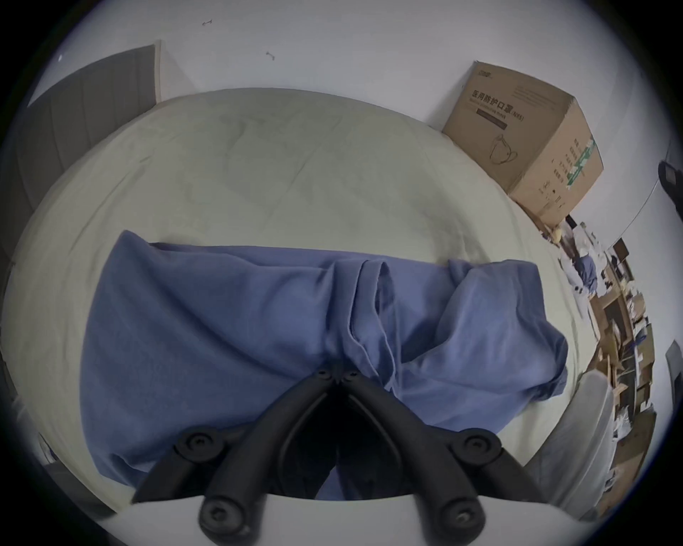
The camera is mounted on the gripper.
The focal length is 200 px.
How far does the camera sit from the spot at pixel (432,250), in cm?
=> 20.5 cm
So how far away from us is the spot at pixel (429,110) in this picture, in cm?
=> 75.7 cm
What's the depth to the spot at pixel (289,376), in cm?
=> 10.8 cm
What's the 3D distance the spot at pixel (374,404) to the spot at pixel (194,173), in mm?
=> 278 mm
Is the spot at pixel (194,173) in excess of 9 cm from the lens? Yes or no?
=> yes
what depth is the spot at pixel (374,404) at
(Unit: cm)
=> 6.6 cm
